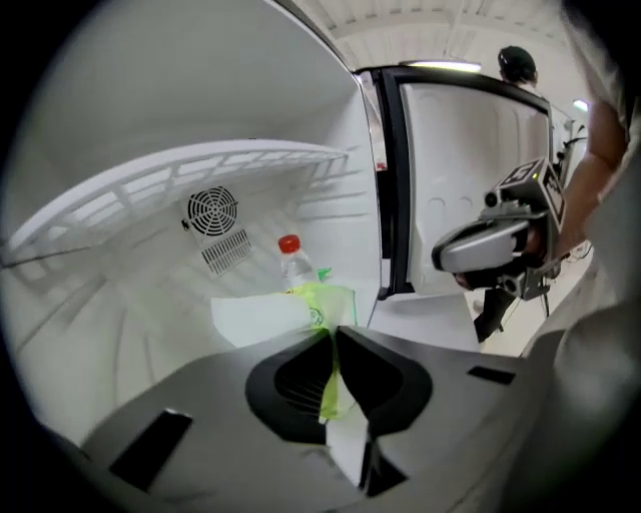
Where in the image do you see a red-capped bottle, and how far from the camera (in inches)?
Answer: column 293, row 263, 9.0 in
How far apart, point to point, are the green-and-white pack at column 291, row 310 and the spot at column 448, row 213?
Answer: 12.5 in
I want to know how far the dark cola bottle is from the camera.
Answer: No dark cola bottle visible
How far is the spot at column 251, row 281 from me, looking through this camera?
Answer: 11.4 in
